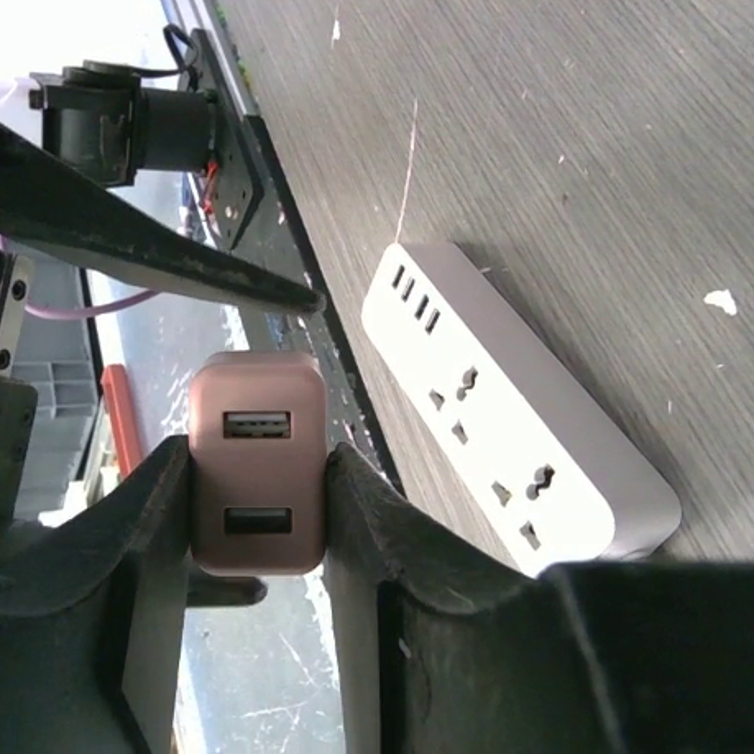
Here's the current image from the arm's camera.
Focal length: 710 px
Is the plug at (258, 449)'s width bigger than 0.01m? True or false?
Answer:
true
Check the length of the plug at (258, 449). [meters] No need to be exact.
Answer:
0.04m
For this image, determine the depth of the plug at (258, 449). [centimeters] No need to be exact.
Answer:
13cm
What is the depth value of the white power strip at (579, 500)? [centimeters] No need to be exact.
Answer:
23cm
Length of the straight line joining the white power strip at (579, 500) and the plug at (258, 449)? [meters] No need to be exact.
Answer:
0.14m
